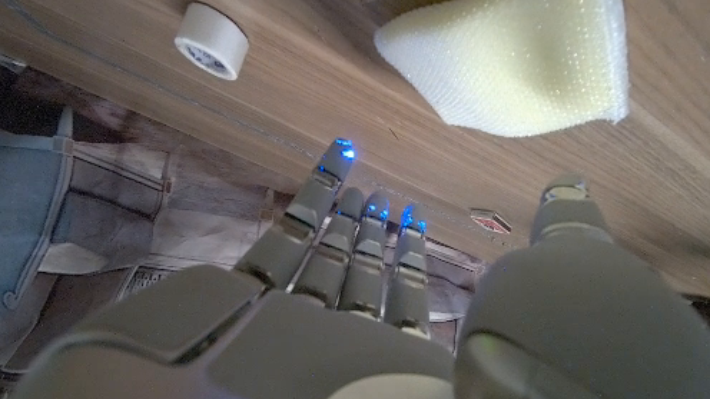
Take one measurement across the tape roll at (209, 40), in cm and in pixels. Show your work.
True span ≈ 4.0 cm
Edges: (201, 68), (222, 16)
Span in the image = sqrt((222 - 201)^2 + (68 - 16)^2) = 56 px
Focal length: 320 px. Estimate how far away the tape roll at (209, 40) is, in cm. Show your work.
Depth = focal length * true span / span in the image = 320 * 4.0 / 56 = 22.9 cm
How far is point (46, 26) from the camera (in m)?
0.342
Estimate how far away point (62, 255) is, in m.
0.583
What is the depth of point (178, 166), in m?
0.610
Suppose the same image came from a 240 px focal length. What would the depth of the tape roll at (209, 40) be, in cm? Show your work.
Depth = focal length * true span / span in the image = 240 * 4.0 / 56 = 17.1 cm
